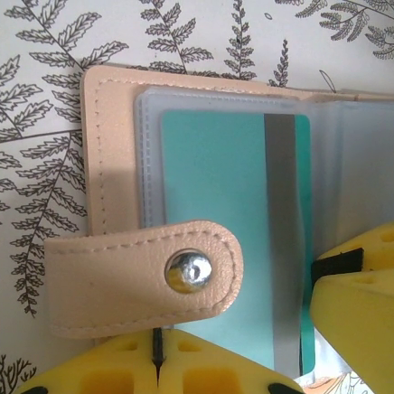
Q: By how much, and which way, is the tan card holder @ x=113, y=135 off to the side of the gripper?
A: Left: 11mm.
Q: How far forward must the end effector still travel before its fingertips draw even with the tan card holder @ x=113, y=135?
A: 18mm.
